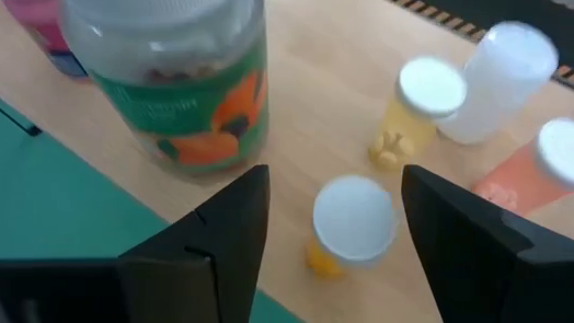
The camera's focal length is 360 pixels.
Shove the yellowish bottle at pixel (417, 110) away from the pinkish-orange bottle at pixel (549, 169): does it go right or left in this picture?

Left.

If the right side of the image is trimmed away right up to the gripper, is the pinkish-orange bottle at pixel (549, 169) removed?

Yes.

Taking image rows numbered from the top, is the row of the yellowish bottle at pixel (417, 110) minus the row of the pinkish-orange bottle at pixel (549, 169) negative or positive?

Negative.

